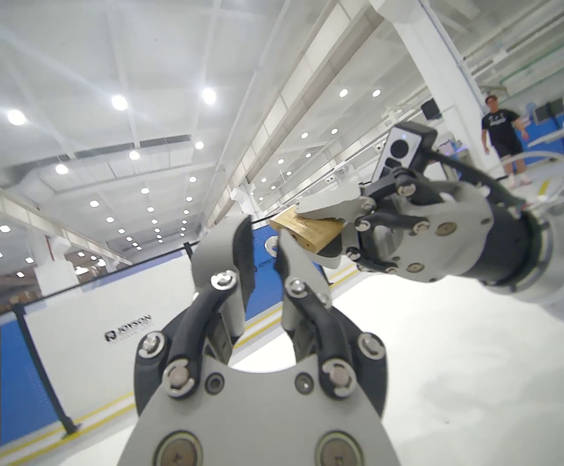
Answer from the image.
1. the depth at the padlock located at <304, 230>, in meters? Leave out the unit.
0.152
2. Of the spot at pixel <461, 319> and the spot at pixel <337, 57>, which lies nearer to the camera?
spot at pixel <461, 319>
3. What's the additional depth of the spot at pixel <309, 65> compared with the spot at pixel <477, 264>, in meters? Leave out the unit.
6.031
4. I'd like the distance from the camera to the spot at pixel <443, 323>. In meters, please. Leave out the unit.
0.383
